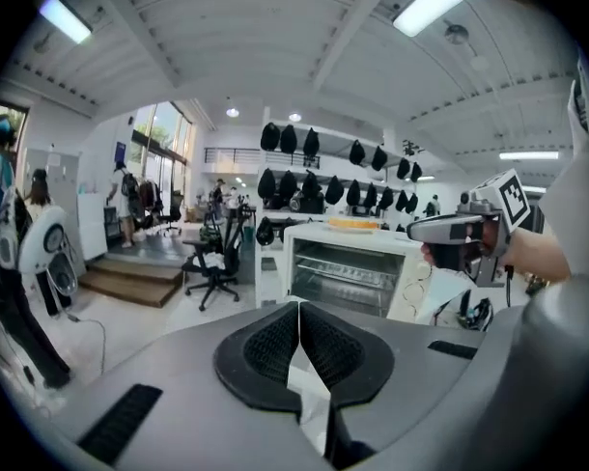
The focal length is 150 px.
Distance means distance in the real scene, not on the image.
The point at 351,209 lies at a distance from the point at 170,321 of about 2.35 meters.
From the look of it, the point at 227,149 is 5.72 meters from the camera.
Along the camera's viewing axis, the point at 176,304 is 1.24 meters out.
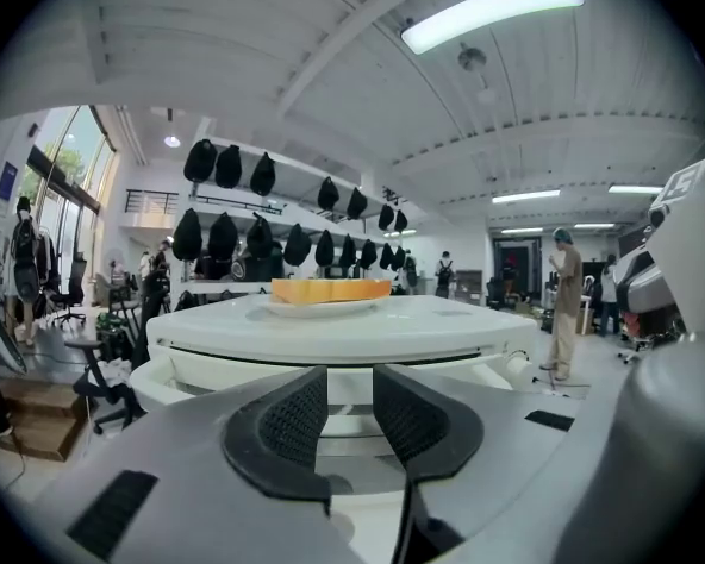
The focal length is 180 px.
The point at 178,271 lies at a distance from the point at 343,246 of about 1.10 meters.
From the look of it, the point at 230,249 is 0.82 meters from the camera.
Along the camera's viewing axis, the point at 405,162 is 2.50 meters out.
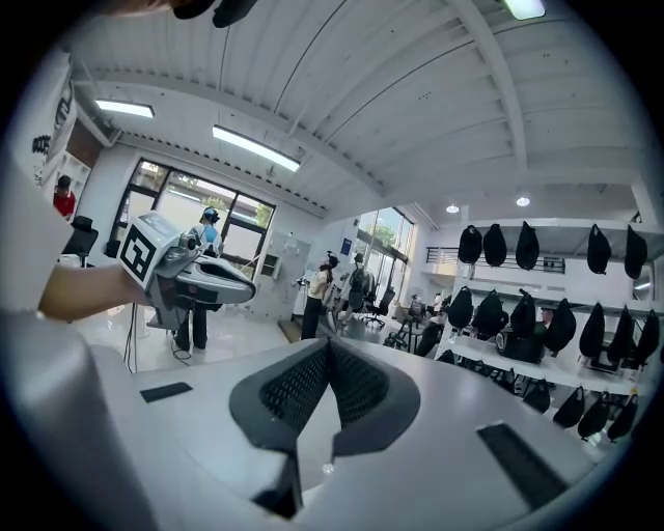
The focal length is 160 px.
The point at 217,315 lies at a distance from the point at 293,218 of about 2.60 meters.
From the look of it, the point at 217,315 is 2.41 meters from the camera.
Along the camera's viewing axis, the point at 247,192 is 3.11 meters out.
